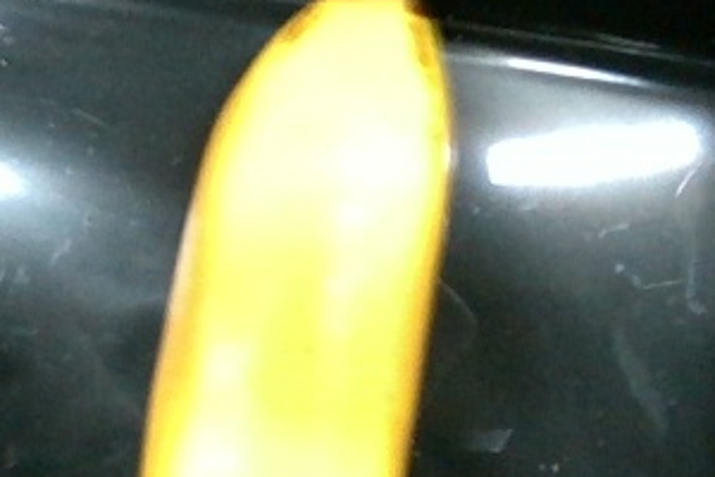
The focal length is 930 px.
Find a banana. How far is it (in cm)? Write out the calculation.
Pixel: (282, 416)
Edge pixels: (157, 379), (415, 409)
Apparent size = √((415 - 157)² + (409 - 379)²) = 260 px
Actual size ≈ 3.5 cm
Depth = focal length × actual size / apparent size = 930 × 3.5 / 260 = 12.5 cm
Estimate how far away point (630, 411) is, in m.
0.158
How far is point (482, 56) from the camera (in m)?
0.156
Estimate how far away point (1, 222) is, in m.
0.154
